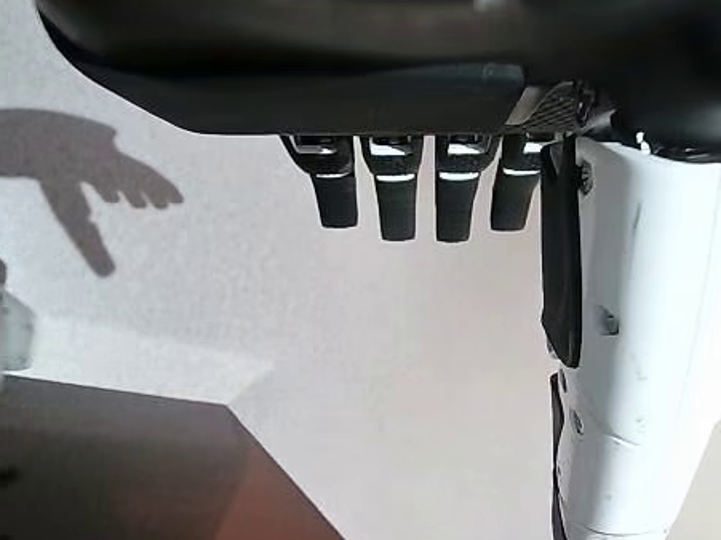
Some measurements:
**Question:** Which is closest to the camera between the point at (67, 369) and the point at (75, 534)? Tell me briefly.
**Answer:** The point at (75, 534) is nearer.

**Question:** The point at (526, 301) is it farther from camera than the point at (170, 446)? True or false?
**Answer:** True.

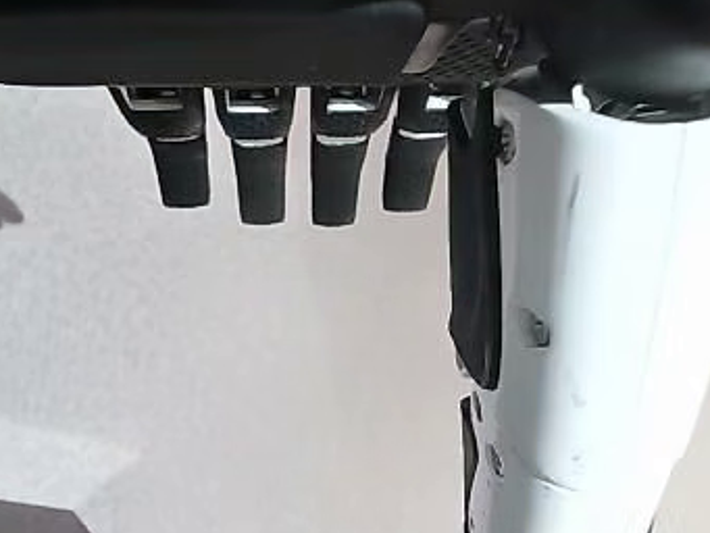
**Question:** Which is closest to the camera between the point at (96, 305) and the point at (255, 379)? Tell me briefly.
**Answer:** The point at (96, 305) is nearer.

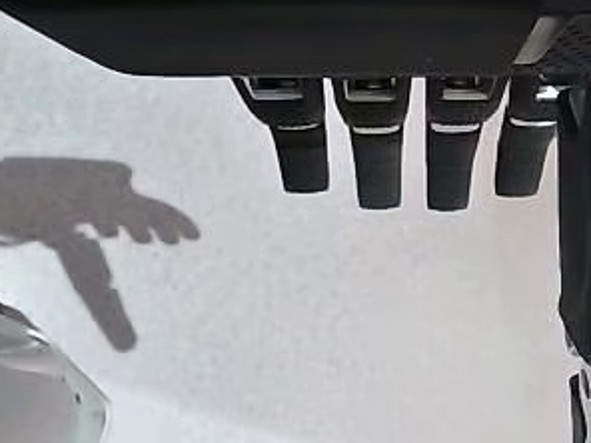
**Question:** Which is closest to the camera between the point at (48, 68) and the point at (290, 244)? Tell me briefly.
**Answer:** The point at (48, 68) is nearer.

